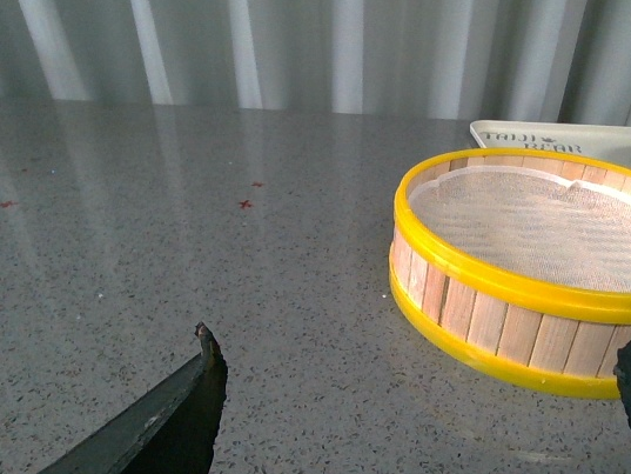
Am I, at my fingertips, closer than 30 centimetres to the round wooden steamer basket seen at 534,333? Write 1 for yes and 0 for no.
Answer:
1
